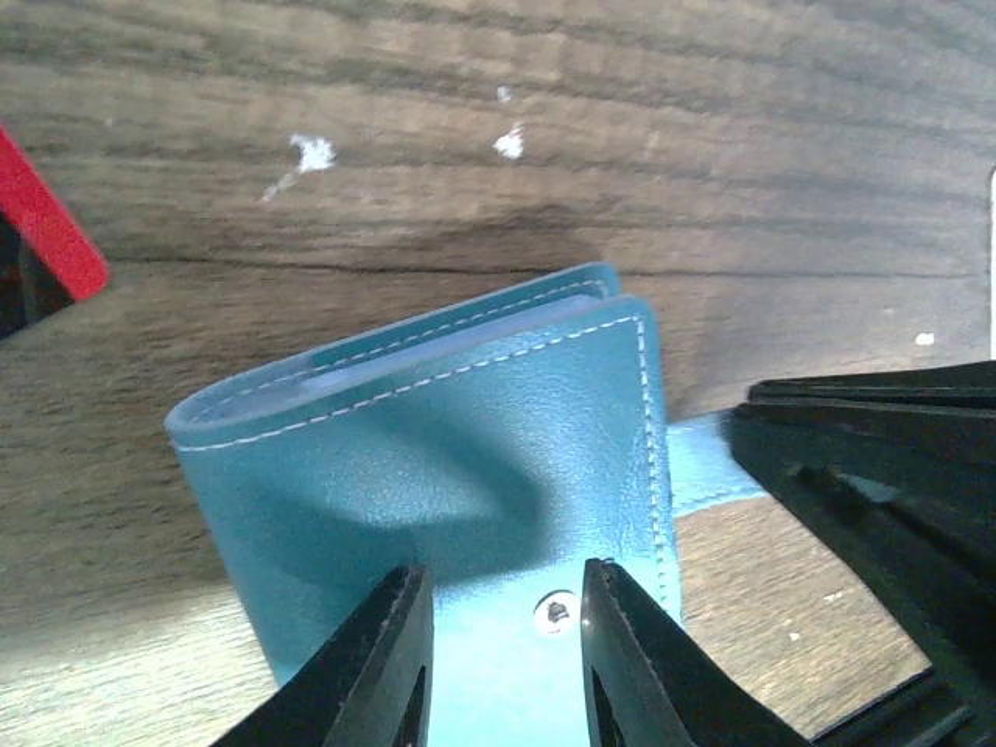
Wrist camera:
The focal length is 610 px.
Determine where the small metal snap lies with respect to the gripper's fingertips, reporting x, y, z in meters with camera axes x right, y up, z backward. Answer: (0.008, -0.006, -0.012)
